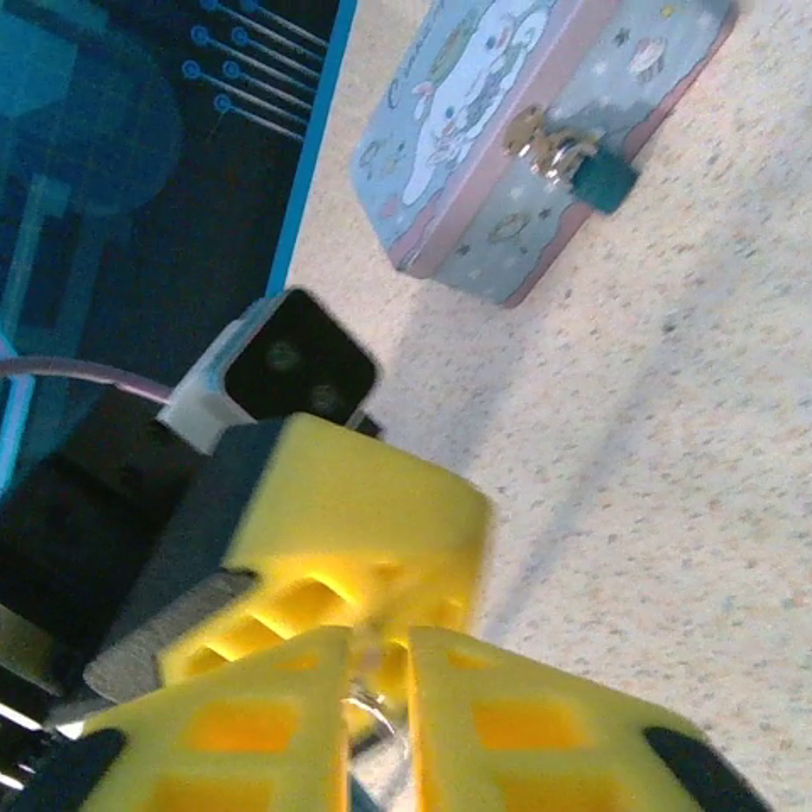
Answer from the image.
Q: For the longest reach from an image edge to the padlock at (x=559, y=148), should the arm enter from the right or left edge?
A: left
Q: To slide the padlock at (x=559, y=148) toward the key at (x=371, y=697), which way should I push it, right or left, from the camera's view?
A: left
Q: When painting this scene from back to front, would the key at (x=371, y=697) be painted after the padlock at (x=559, y=148)?
A: yes
Q: Is `depth(the padlock at (x=559, y=148)) - depth(the key at (x=371, y=697))` negative or positive?
A: positive
